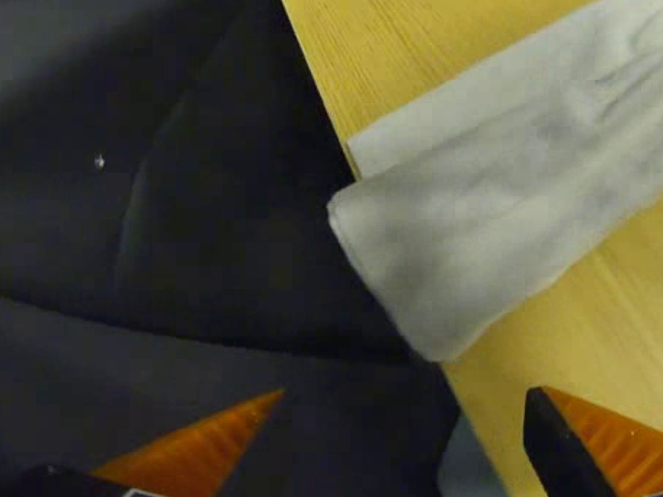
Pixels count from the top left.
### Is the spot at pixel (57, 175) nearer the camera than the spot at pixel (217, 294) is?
yep

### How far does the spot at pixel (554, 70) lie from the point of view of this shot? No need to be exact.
about 21 cm

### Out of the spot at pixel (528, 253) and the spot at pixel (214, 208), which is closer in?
the spot at pixel (528, 253)

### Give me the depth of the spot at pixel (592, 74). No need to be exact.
about 20 cm

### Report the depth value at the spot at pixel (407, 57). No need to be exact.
about 26 cm

